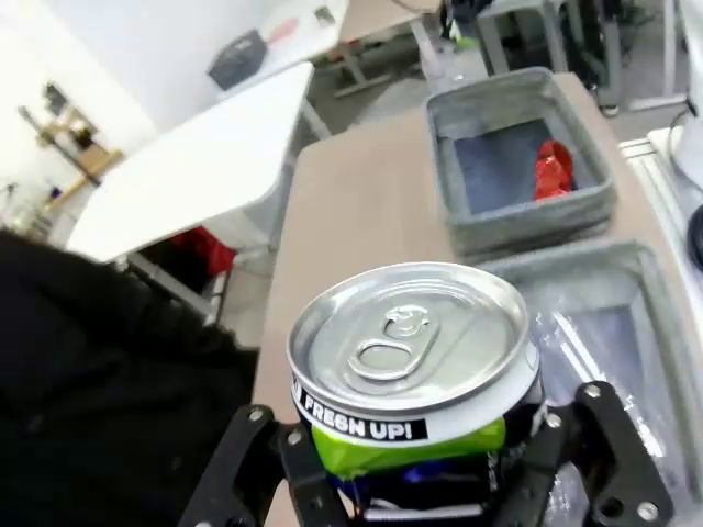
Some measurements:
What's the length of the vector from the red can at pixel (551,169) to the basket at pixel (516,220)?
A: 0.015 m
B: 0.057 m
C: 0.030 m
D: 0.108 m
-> D
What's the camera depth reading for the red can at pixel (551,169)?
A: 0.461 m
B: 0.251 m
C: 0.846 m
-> A
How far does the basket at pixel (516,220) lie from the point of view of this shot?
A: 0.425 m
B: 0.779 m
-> A
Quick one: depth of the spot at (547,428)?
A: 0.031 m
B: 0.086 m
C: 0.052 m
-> B
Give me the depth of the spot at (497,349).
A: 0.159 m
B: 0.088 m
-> B
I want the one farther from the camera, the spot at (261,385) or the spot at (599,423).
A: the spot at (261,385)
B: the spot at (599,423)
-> A
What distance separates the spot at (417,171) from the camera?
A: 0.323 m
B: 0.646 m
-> B
